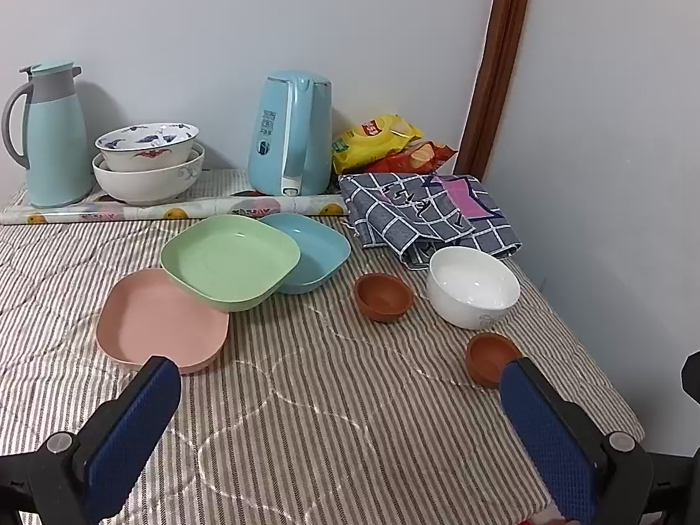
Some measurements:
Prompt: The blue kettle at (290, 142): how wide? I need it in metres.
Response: Roughly 0.131m

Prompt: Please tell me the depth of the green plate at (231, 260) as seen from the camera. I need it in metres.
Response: Roughly 0.441m

